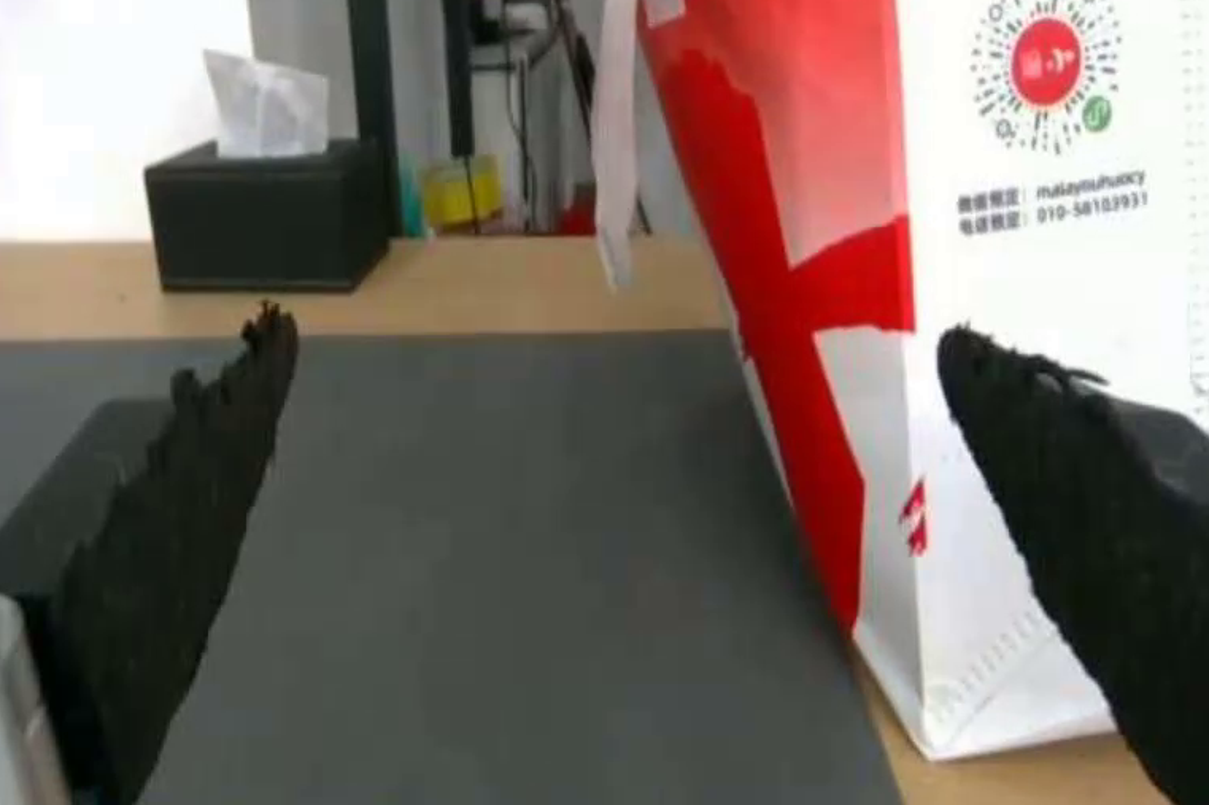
1. Please tell me how long the black tissue box is.
[A] 5.4cm
[B] 47.0cm
[C] 11.1cm
[D] 22.9cm
[D]
